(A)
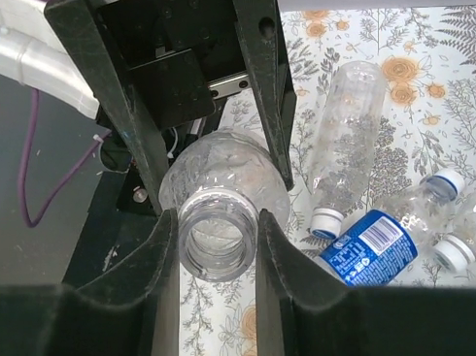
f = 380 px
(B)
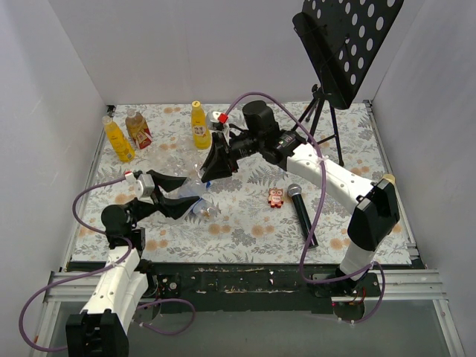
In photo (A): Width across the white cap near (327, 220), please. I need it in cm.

I'd estimate 3.0cm.

